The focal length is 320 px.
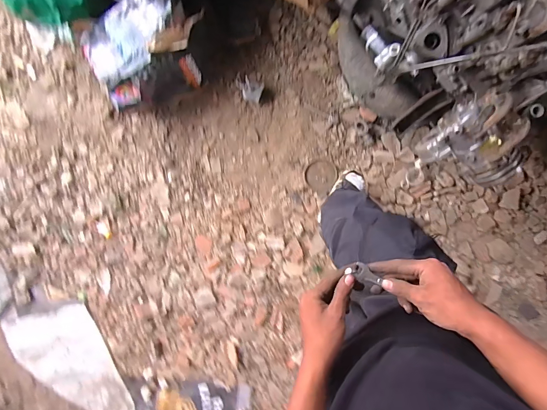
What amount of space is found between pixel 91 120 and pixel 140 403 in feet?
4.024

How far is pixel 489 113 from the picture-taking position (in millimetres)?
765

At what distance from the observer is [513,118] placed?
796 millimetres

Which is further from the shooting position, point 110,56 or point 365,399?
point 110,56

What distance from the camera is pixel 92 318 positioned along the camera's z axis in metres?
1.470

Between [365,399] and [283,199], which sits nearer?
[365,399]

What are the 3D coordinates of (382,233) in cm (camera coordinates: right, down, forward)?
(26.4, 6.8, 76.5)

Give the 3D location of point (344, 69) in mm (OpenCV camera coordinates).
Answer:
(287, -542, 1266)

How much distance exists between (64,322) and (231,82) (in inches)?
49.77

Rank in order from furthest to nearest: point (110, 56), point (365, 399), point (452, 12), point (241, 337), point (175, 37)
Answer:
point (241, 337) > point (110, 56) > point (175, 37) > point (452, 12) > point (365, 399)

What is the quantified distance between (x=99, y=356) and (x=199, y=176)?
2.900ft

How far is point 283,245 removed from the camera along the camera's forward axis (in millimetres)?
1393

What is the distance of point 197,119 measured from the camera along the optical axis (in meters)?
1.402

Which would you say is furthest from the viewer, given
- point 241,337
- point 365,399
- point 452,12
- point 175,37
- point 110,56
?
point 241,337

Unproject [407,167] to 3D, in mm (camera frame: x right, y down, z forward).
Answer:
(564, -158, 1318)

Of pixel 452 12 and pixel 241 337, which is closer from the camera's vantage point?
pixel 452 12

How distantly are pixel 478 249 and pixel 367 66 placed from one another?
88.3 centimetres

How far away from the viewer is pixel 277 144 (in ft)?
4.501

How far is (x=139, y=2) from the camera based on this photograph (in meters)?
1.110

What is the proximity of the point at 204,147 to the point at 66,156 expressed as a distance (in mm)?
605

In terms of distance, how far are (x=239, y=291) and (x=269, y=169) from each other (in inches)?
21.08

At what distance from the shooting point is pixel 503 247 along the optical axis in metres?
1.304

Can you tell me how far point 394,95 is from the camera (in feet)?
3.743
